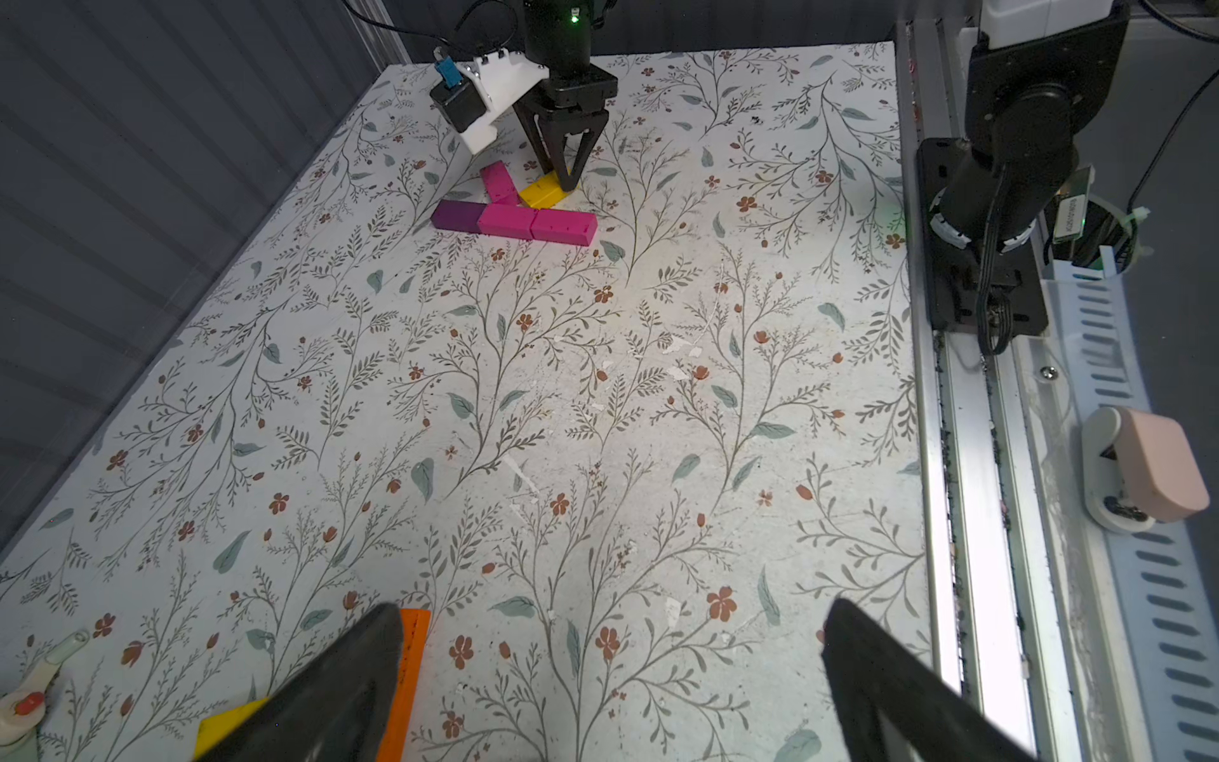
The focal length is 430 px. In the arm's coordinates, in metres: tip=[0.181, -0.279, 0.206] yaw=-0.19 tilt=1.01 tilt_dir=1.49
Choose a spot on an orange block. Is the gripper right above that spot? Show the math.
Orange block: pixel (411, 674)
Where the gripper would land: (667, 639)
Error right in the image ~ -0.161 m
Error up in the image ~ -0.017 m
Image right, in the arm's axes = (cos(yaw), sin(yaw)) = (cos(-0.19), sin(-0.19)) = (0.982, -0.189)
Image up, in the arm's axes = (-sin(yaw), cos(yaw)) = (0.189, 0.982)
Move = error right * image right + error up * image up = -0.161 * (0.982, -0.189) + (-0.017) * (0.189, 0.982) = (-0.161, 0.014) m
New position = tip + move = (0.181, -0.279) + (-0.161, 0.014) = (0.020, -0.265) m
Length of the move = sqrt((-0.161)**2 + 0.014**2) = 0.162 m
Lined up (within 0.02 m)? 0.162 >= 0.02, so no
